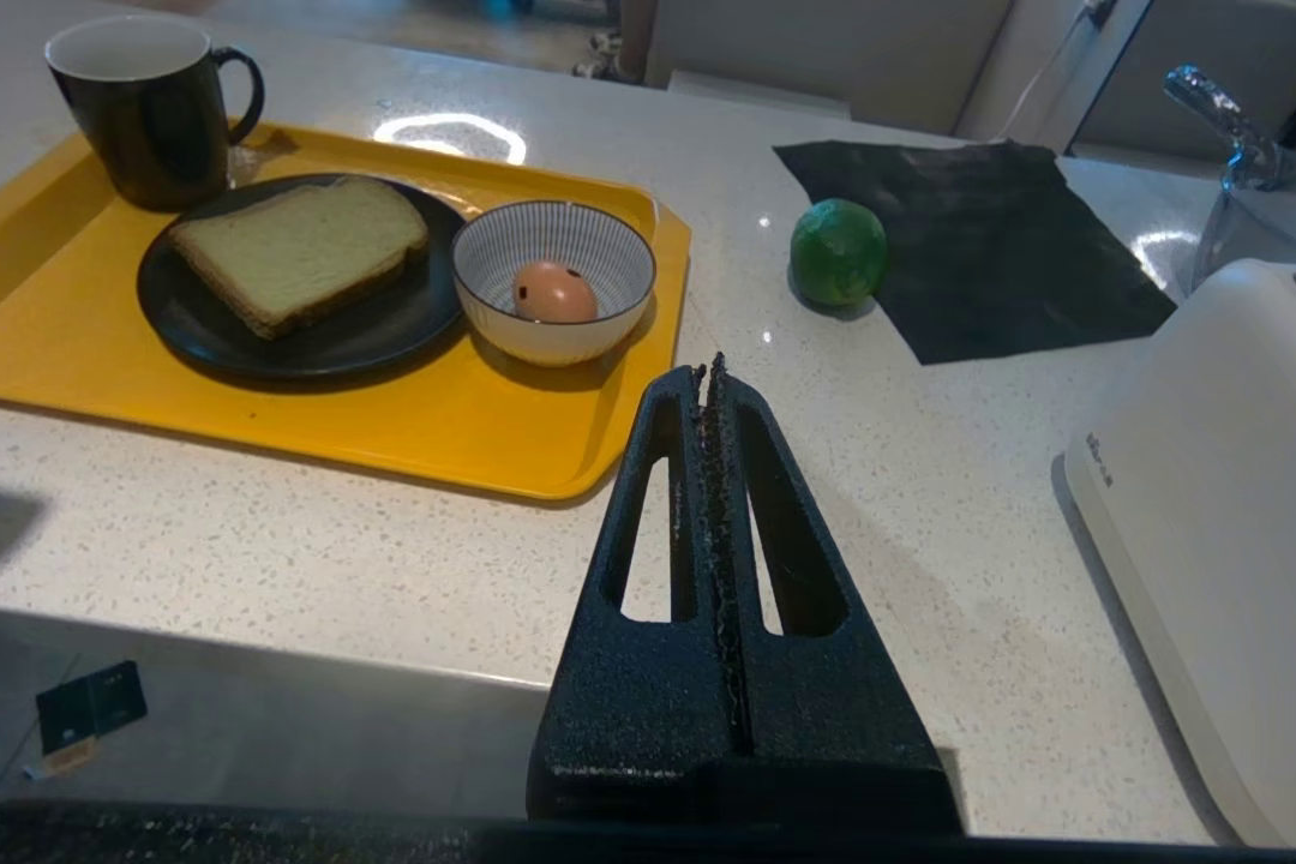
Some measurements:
Input: To reach the white toaster, does the lime need to go left or right, judging by the image?
A. right B. left
Output: A.
Input: To get to the spotted egg, must the lime move right or left in the picture?
A. right B. left
Output: B.
Input: Does the lime come in wider than 30 mm?
A. No B. Yes
Output: B.
Input: quick one: does the white toaster move right or left to get to the pale green bread?
A. left B. right
Output: A.
Input: With respect to the black mug at (144, 109), what is the relative position of the spotted egg at (556, 292) along the camera's left/right, up/down and forward/back axes?
A. 254 mm to the left, 117 mm up and 21 mm back B. 254 mm to the left, 117 mm down and 21 mm back C. 254 mm to the right, 117 mm down and 21 mm back D. 254 mm to the right, 117 mm up and 21 mm back
Output: C.
Input: i need to know: does the white toaster go farther from the camera or closer to the camera when it's moved to the pale green bread?
A. closer B. farther
Output: B.
Input: With respect to the camera, is the lime moved farther or closer when it's brought to the white toaster?
A. closer B. farther
Output: A.
Input: Which way in the image, up or down, should the robot move the pale green bread to put it at the white toaster?
A. down B. up
Output: A.
